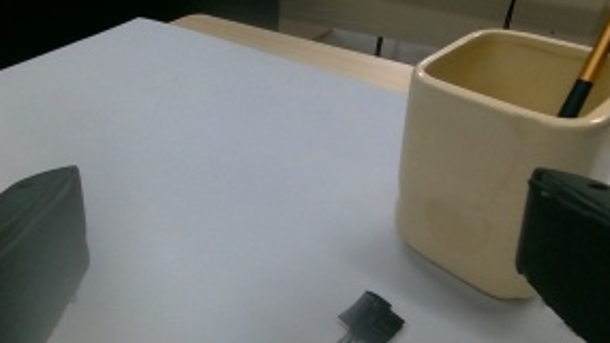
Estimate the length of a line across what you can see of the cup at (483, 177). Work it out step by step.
True size ~ 12.9 cm
Opposite edges: (440, 264), (552, 40)
Size in the image = sqrt((552 - 440)**2 + (264 - 40)**2) = 250 px
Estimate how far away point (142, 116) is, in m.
0.43
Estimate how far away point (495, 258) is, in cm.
22.1
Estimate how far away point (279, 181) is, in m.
0.33
